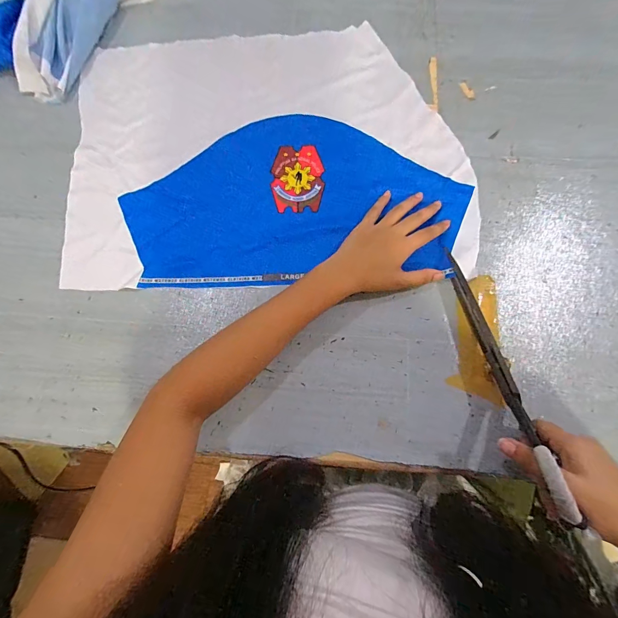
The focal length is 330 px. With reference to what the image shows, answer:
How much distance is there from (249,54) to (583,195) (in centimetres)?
49.3

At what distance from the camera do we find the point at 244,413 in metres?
0.373

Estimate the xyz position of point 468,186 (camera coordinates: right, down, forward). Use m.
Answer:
(0.204, -0.157, 0.428)

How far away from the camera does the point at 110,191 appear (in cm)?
43.1

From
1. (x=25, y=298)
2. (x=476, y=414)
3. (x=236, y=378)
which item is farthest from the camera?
(x=25, y=298)

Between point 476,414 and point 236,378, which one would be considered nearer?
point 236,378

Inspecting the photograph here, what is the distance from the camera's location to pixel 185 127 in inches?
17.96

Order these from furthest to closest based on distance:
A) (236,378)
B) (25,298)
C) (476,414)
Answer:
(25,298) > (476,414) > (236,378)

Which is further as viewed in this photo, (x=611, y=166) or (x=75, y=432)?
(x=611, y=166)

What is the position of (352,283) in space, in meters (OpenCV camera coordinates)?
(0.048, -0.029, 0.367)

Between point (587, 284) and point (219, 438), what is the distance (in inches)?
18.34

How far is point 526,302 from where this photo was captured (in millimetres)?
397

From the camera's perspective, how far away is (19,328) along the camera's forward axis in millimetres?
398

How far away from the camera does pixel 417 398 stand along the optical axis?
0.374 m

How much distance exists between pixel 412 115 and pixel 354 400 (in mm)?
382

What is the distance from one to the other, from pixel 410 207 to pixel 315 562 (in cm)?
36.7

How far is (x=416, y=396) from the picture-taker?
1.229 feet

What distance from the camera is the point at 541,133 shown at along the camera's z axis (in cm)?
44.4

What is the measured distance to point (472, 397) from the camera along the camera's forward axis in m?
0.370

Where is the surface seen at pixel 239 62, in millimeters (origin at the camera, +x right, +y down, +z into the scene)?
(-99, -352, 476)

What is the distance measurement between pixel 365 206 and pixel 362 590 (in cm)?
37.2

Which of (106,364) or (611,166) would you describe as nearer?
(106,364)

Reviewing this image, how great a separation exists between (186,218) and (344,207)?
0.201 m
